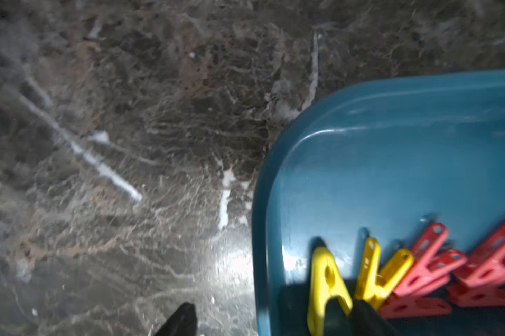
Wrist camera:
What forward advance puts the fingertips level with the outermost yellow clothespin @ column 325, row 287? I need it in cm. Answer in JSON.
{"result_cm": 4.5}
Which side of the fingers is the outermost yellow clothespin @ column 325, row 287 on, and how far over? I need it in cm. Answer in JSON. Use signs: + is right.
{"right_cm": 3.6}
